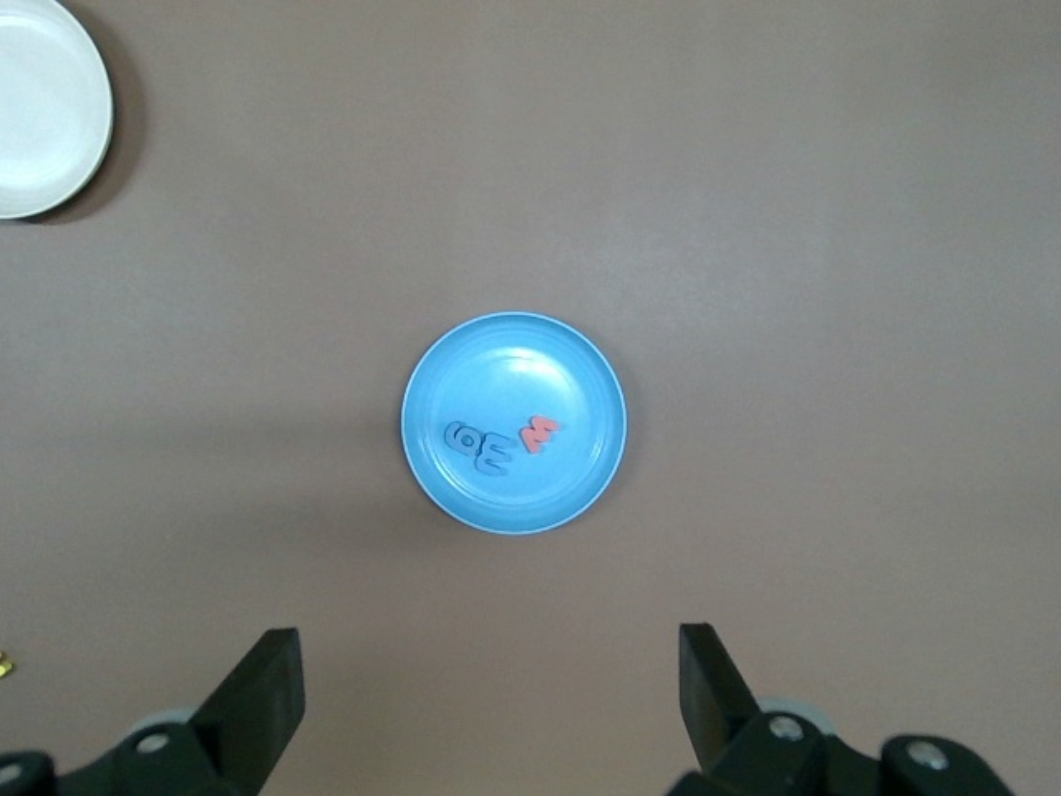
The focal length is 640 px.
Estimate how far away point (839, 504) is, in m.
0.591
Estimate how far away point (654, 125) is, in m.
0.563
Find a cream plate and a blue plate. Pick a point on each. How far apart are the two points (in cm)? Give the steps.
Cream plate: at (33, 100), depth ~ 56.1 cm
Blue plate: at (516, 355), depth ~ 57.2 cm
Offset in the image plane ~ 48.1 cm
Depth offset = 57.2 - 56.1 = 1.1 cm
Total distance = sqrt(offset in the image plane**2 + depth offset**2) = sqrt(48.1**2 + 1.1**2) = 48.1 cm
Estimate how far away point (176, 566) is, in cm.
60.2
